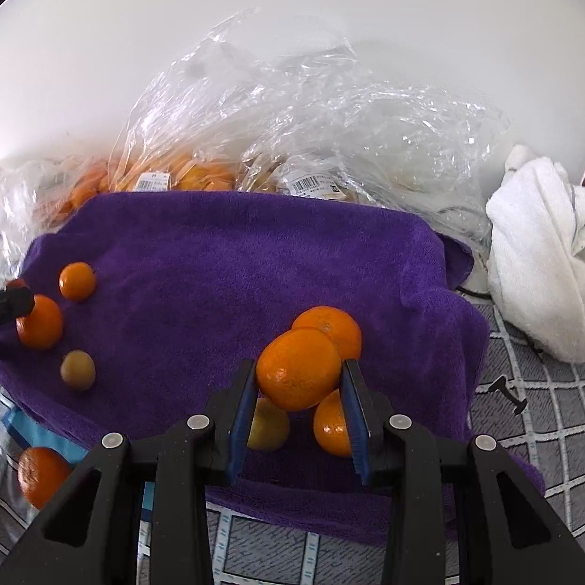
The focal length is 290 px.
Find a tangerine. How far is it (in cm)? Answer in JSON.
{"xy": [299, 367], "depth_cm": 10.4}
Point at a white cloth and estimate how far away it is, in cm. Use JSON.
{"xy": [532, 204], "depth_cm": 17.0}
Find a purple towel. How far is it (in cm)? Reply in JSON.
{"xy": [203, 278], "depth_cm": 20.7}
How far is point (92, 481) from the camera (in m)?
0.048
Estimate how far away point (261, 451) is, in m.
0.127
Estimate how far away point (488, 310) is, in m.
0.187
